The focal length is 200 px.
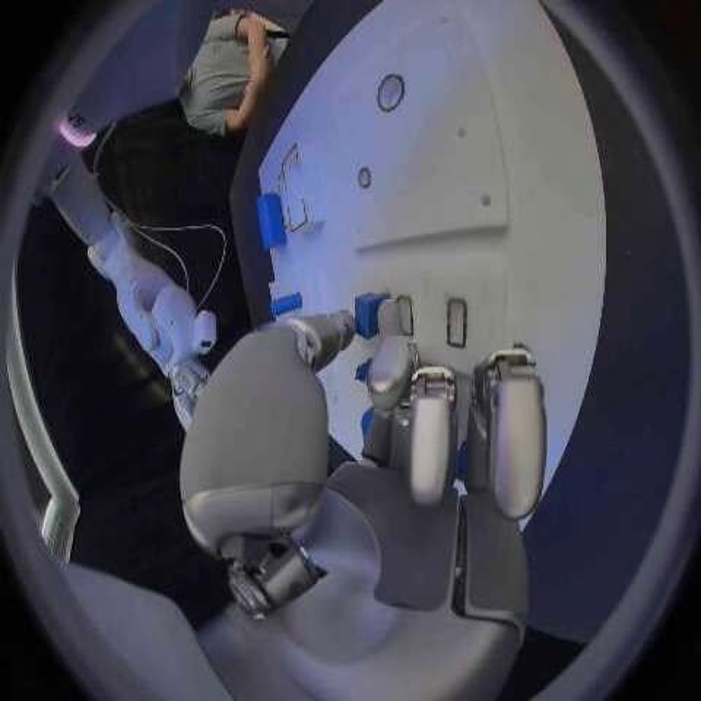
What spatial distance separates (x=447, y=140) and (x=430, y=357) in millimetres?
104

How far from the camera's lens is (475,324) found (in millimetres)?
96

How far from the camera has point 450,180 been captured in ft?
0.26

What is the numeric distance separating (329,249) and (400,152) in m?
0.10

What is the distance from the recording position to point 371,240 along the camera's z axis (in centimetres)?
13.3

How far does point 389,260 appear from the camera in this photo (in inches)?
5.22

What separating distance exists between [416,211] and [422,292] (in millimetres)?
40

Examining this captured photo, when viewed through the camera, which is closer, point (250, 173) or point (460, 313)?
point (460, 313)

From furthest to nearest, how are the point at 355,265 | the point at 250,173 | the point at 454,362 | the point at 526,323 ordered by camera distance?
the point at 250,173
the point at 355,265
the point at 454,362
the point at 526,323

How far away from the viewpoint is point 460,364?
109 mm

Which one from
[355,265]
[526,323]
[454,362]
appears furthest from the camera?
[355,265]

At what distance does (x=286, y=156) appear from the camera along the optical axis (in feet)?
0.53

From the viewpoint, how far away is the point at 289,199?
0.18m

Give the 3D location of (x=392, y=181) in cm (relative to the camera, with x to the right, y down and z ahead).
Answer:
(2.4, -8.4, 10.5)

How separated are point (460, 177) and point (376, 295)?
8.4 cm

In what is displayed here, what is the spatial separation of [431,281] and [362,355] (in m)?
0.10

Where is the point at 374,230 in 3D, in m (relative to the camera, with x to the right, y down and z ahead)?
(0.015, -0.067, 0.128)

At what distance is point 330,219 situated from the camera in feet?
0.54

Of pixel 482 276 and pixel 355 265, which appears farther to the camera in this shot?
pixel 355 265

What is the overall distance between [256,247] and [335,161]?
0.31 metres

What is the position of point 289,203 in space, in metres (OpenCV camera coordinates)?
(-0.067, -0.124, 0.181)

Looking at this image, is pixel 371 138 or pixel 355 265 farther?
pixel 355 265

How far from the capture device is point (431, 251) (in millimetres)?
108
